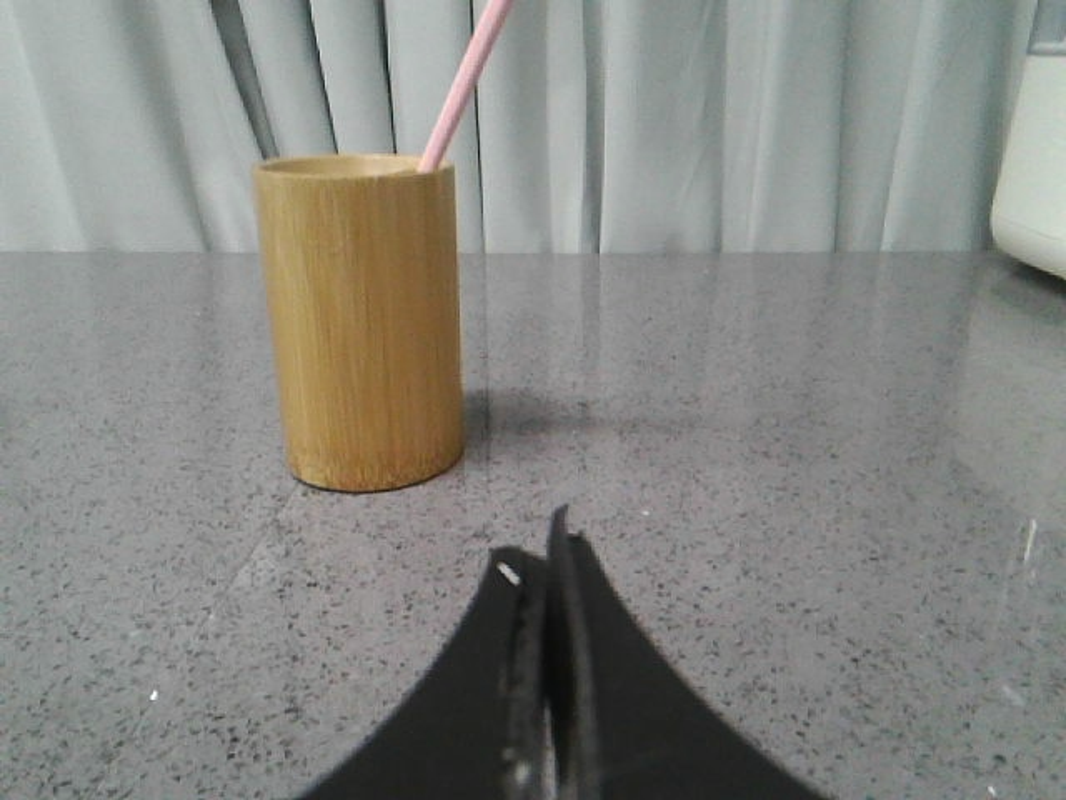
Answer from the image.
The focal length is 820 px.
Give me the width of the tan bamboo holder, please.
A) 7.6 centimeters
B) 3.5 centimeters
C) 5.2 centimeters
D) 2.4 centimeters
A

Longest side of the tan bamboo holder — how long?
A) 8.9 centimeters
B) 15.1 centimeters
B

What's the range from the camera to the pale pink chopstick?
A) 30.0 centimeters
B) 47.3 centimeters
A

